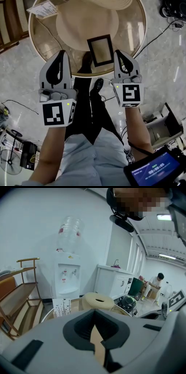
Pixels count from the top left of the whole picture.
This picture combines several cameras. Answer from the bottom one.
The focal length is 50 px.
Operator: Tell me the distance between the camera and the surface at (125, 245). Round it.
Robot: 154cm, roughly.
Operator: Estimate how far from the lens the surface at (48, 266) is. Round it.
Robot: 70cm or so.
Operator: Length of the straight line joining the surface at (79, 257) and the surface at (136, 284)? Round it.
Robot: Roughly 186cm in a straight line.
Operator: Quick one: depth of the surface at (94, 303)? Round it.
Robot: Estimated at 32cm.
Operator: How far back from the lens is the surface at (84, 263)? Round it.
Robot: Estimated at 99cm.
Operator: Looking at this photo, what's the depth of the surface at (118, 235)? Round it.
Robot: Somewhere near 125cm.
